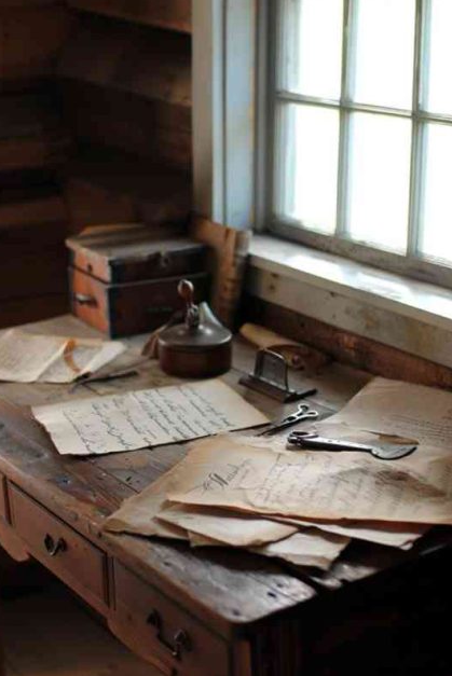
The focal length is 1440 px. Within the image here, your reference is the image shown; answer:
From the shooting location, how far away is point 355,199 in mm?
2922

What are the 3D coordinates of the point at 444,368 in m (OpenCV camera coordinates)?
(0.39, 0.05, 2.60)

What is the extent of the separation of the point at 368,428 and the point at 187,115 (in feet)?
3.84

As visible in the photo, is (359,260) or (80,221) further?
(80,221)

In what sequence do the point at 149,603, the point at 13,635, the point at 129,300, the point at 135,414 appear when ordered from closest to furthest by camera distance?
the point at 149,603 → the point at 135,414 → the point at 129,300 → the point at 13,635

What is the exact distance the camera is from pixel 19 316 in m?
3.81

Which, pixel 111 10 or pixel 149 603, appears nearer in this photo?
pixel 149 603

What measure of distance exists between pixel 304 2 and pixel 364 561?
4.76ft

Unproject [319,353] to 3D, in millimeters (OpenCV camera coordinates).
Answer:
(185, 30, 2842)

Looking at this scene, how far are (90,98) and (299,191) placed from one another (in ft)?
2.74

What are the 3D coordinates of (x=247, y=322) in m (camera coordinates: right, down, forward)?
(0.05, -0.03, 3.12)

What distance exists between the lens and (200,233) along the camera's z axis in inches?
124

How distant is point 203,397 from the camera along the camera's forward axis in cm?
258

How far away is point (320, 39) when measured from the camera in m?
2.96

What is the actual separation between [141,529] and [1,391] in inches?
28.7

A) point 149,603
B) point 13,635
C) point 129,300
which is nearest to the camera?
point 149,603

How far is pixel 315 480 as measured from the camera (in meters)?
2.14

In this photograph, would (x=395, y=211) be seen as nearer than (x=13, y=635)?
Yes

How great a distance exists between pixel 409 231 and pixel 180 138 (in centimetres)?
77

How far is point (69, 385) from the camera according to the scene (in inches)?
107

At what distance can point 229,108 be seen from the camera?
10.2 ft

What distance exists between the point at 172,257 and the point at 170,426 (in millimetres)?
658

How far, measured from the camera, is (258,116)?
3144mm
